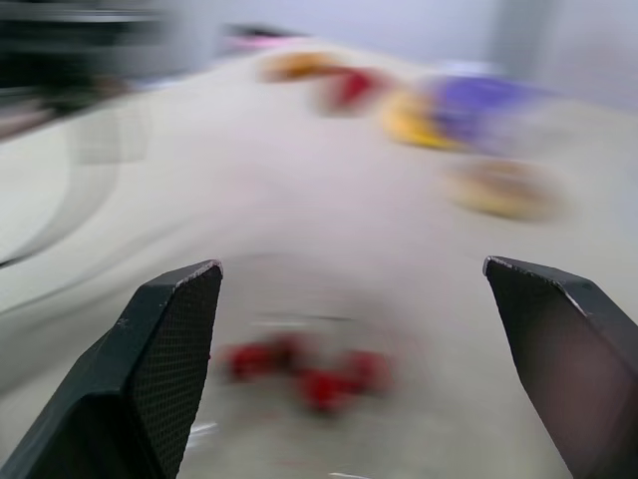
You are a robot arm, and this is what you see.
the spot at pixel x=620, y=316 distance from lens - 6.5 cm
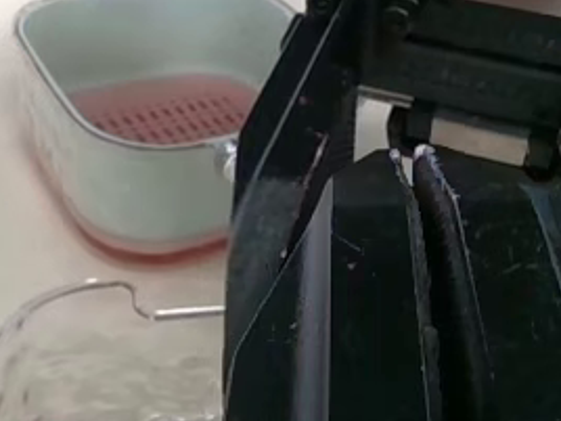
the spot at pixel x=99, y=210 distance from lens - 36.4 cm
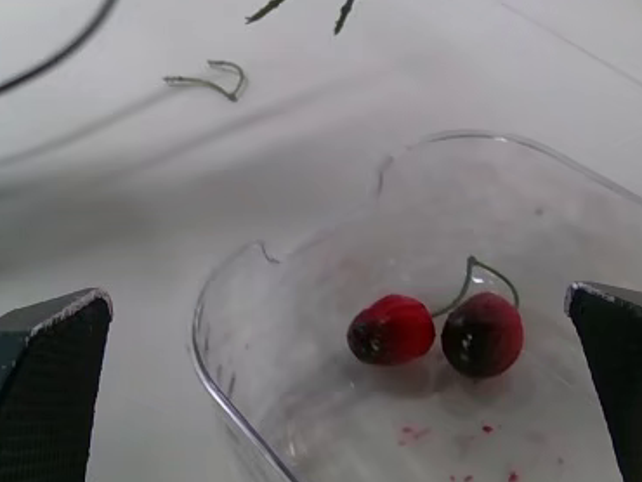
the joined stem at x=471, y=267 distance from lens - 29.3 cm
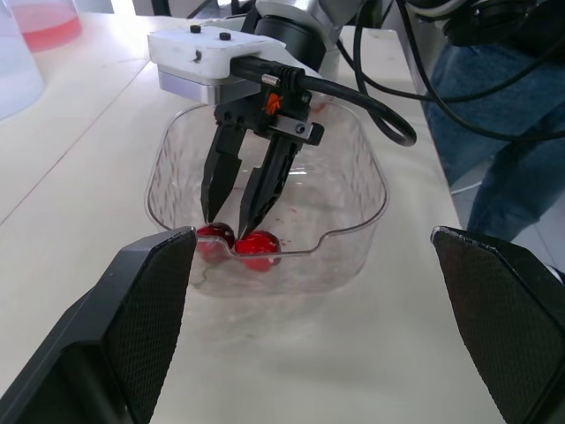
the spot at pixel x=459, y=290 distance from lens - 8.8 cm
